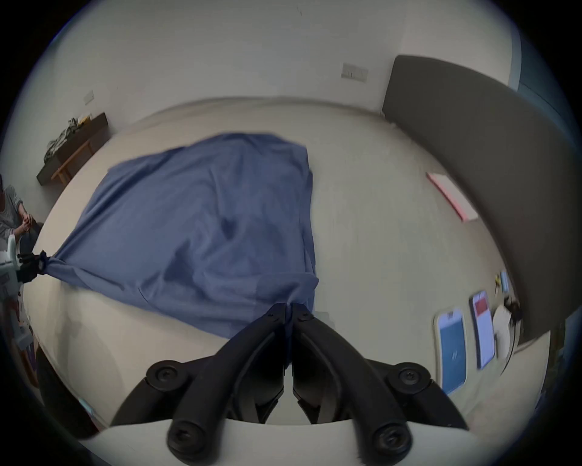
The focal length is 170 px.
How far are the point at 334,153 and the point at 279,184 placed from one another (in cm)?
23.4

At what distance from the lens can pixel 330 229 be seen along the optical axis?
0.282 m

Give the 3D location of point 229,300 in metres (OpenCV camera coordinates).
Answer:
(-0.071, 0.077, 0.181)

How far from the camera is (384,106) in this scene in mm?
859

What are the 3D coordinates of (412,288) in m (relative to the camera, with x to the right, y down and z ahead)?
(0.196, 0.088, 0.224)

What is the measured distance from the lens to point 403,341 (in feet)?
0.577

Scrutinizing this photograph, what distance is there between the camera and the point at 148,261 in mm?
199

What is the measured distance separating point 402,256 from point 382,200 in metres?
0.140

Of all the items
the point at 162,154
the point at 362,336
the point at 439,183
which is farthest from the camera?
the point at 439,183

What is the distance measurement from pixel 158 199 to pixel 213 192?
130 mm

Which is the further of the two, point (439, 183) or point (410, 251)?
point (439, 183)

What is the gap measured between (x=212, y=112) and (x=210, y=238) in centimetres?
80.9

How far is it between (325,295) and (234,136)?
45.6 cm

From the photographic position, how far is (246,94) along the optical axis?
34.00 inches

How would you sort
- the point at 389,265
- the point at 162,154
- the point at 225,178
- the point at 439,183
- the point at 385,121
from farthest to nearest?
the point at 385,121, the point at 439,183, the point at 162,154, the point at 225,178, the point at 389,265

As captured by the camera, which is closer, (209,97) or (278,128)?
(278,128)

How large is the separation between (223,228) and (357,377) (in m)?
0.245

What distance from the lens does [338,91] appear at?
86.4 centimetres

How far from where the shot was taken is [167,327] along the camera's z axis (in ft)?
0.553

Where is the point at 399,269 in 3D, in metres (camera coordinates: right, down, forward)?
(0.177, 0.059, 0.243)

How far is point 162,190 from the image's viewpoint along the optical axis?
0.294 meters

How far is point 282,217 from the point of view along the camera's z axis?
271mm

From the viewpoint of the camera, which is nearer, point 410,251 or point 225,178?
point 410,251
